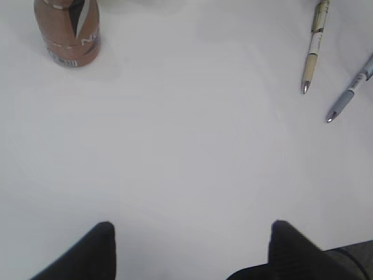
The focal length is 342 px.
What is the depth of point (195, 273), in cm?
37.5
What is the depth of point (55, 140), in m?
0.362
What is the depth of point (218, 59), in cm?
42.4
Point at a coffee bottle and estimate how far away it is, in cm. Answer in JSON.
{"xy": [68, 31], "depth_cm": 30.5}
